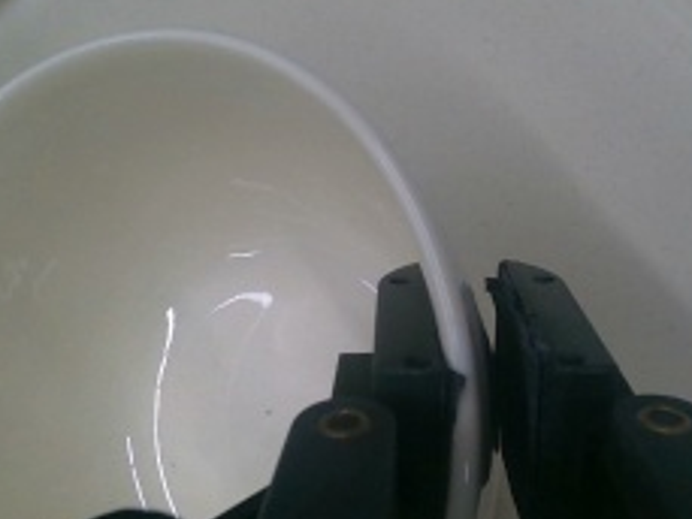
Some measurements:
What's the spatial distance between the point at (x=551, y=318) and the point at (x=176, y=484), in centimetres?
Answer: 11.6
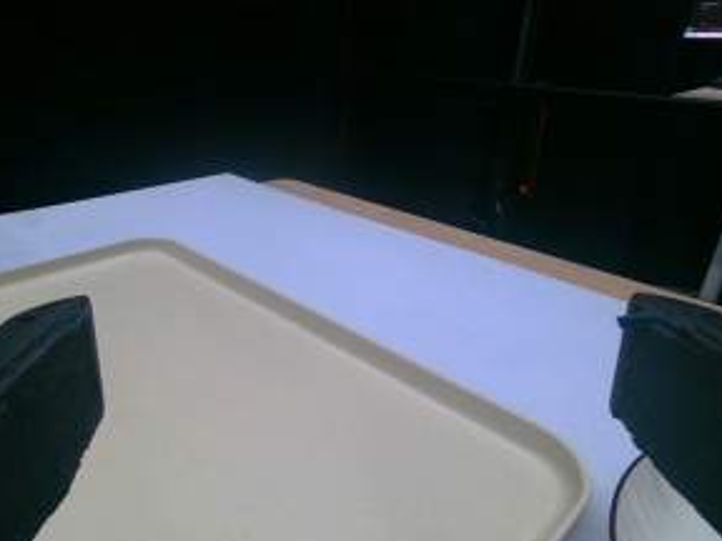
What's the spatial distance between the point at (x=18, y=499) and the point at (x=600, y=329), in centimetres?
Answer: 37.8
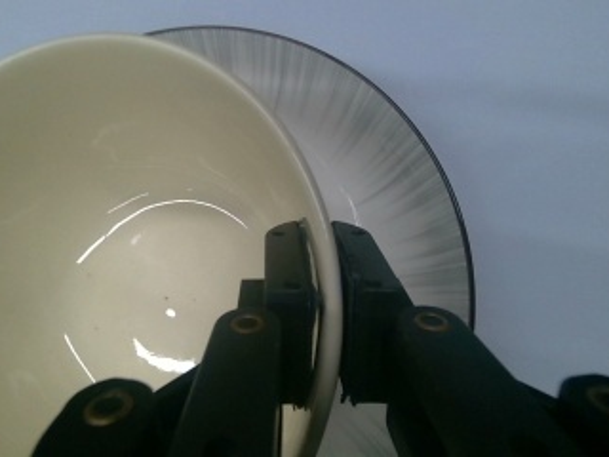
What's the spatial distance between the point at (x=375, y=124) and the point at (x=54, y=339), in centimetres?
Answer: 14.2
